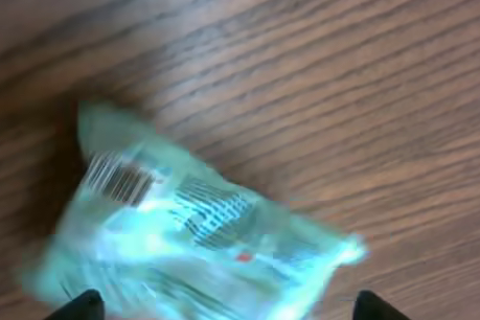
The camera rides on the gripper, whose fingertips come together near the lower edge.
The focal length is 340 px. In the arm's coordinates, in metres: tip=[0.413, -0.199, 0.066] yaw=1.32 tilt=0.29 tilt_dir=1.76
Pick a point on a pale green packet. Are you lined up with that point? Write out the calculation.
Pale green packet: pixel (198, 256)
Spot straight below the gripper: (196, 245)
Error right in the image ≈ 0.000 m
Error up in the image ≈ -0.005 m
Image right, in the arm's axes = (cos(yaw), sin(yaw)) = (cos(1.32), sin(1.32)) = (0.248, 0.969)
Image up, in the arm's axes = (-sin(yaw), cos(yaw)) = (-0.969, 0.248)
Move = error right * image right + error up * image up = 0.000 * (0.248, 0.969) + (-0.005) * (-0.969, 0.248) = (0.005, -0.001) m
Target = tip + move = (0.413, -0.199) + (0.005, -0.001) = (0.418, -0.200) m
Length of the move = sqrt(0.005^2 + (-0.001)^2) = 0.005 m
Lined up (within 0.02 m)? 0.005 < 0.02, so yes
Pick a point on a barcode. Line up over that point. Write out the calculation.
Barcode: pixel (116, 178)
Spot straight below the gripper: (196, 245)
Error right in the image ≈ -0.027 m
Error up in the image ≈ 0.028 m
Image right, in the arm's axes = (cos(yaw), sin(yaw)) = (cos(1.32), sin(1.32)) = (0.248, 0.969)
Image up, in the arm's axes = (-sin(yaw), cos(yaw)) = (-0.969, 0.248)
Move = error right * image right + error up * image up = -0.027 * (0.248, 0.969) + 0.028 * (-0.969, 0.248) = (-0.034, -0.019) m
Target = tip + move = (0.413, -0.199) + (-0.034, -0.019) = (0.379, -0.218) m
Length of the move = sqrt((-0.034)^2 + (-0.019)^2) = 0.039 m
Lined up to begin with (within 0.02 m)? 0.039 >= 0.02, so no
